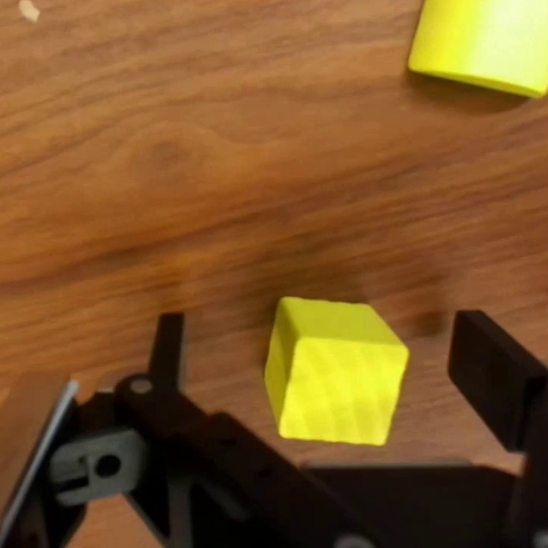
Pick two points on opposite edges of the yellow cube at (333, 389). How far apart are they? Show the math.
Real size ≈ 3.8 cm
Edge pixels: (329, 441), (342, 303)
Apparent size = √((342 - 329)² + (441 - 303)²) = 139 px
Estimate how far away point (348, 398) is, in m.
0.13
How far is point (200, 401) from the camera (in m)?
0.17
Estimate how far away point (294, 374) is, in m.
0.13
